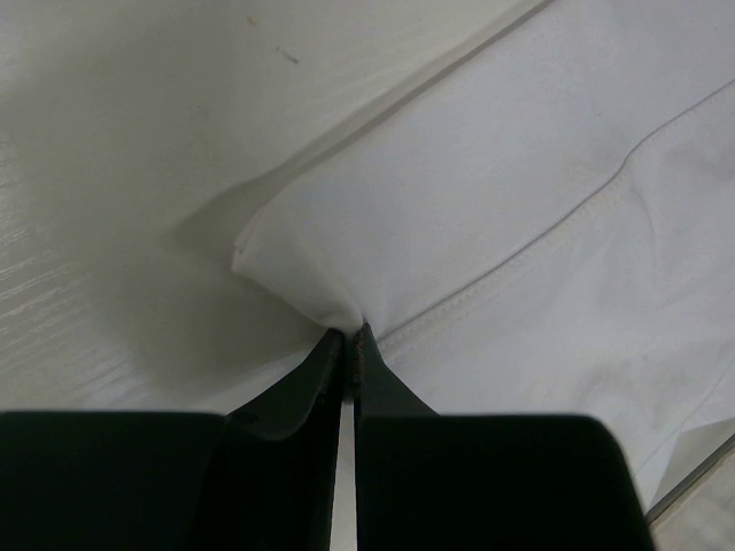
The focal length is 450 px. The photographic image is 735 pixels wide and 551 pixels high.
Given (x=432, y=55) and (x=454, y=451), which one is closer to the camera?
(x=454, y=451)

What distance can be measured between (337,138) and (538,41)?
3.04 inches

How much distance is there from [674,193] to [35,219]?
0.25 meters

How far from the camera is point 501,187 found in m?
0.16

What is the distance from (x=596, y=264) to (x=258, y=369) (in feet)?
0.51

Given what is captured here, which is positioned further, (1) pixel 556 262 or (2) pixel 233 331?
(1) pixel 556 262

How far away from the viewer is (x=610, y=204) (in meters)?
0.19

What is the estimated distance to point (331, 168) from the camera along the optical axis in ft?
0.43

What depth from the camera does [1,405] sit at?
115 millimetres

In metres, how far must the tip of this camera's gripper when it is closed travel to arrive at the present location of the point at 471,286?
0.05

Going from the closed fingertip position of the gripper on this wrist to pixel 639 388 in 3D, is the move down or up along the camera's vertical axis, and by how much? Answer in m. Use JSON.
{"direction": "down", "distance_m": 0.049}

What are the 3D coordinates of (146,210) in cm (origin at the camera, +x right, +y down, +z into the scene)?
(-5.6, -1.7, 11.3)

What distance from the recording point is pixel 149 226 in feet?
0.38

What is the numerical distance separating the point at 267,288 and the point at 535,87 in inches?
4.45

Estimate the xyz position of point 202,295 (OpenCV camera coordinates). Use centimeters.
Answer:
(-4.7, 0.4, 12.7)

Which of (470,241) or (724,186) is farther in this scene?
(724,186)

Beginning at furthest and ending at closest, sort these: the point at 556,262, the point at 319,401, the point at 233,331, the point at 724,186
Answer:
the point at 724,186, the point at 556,262, the point at 233,331, the point at 319,401

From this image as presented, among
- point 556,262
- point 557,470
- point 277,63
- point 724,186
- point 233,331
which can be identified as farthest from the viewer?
point 724,186

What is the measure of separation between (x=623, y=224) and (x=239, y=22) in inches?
7.00

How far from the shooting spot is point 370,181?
5.45 inches

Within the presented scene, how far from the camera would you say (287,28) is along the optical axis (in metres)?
0.11

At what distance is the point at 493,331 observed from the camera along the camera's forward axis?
0.19 meters

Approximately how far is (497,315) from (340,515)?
13.7 cm

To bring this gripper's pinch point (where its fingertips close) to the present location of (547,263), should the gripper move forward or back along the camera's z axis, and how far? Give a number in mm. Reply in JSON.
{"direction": "forward", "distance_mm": 38}

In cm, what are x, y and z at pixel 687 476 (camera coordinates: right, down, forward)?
(27.2, 16.8, 38.0)

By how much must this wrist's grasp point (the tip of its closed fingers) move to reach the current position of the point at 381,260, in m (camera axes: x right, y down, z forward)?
(0.011, -0.023, 0.001)

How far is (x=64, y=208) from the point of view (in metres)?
0.10
